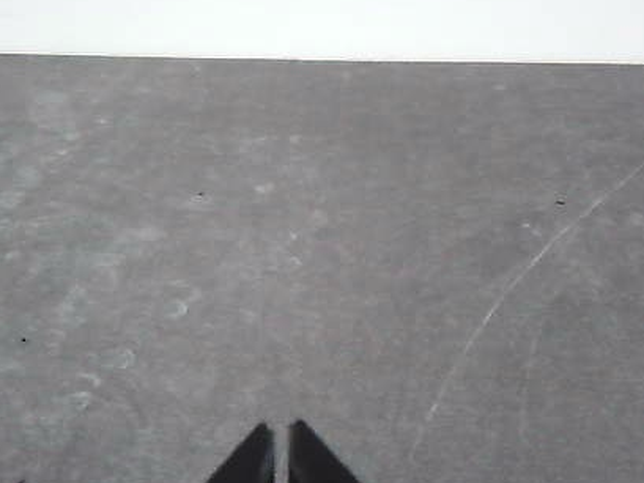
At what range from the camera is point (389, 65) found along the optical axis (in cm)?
69.9

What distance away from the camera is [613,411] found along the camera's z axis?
30.0 cm

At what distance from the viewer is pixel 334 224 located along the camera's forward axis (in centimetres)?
43.0

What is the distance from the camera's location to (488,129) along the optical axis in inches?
22.23

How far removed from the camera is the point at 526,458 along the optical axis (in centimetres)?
27.5

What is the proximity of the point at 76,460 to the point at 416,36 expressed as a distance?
54.7cm

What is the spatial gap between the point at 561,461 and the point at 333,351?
105mm

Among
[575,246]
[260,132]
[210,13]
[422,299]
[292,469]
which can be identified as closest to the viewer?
[292,469]

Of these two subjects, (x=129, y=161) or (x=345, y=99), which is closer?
(x=129, y=161)

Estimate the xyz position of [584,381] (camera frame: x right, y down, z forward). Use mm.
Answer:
(114, 61, 315)

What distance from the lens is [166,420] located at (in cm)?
28.3

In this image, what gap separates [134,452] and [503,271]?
219mm

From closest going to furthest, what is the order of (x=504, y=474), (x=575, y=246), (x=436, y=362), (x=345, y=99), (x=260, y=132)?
(x=504, y=474) → (x=436, y=362) → (x=575, y=246) → (x=260, y=132) → (x=345, y=99)

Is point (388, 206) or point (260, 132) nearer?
point (388, 206)

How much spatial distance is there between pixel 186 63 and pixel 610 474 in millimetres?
550

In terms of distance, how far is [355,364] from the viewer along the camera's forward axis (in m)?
0.32

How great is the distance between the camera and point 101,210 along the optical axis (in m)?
0.44

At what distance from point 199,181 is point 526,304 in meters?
0.23

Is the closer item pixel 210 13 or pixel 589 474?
pixel 589 474

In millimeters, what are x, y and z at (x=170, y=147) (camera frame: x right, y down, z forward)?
(-112, -70, 522)

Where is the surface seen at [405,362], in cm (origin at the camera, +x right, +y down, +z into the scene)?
(3.8, 5.5, 32.1)

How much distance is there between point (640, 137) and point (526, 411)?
0.34m

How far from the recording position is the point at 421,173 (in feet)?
1.62
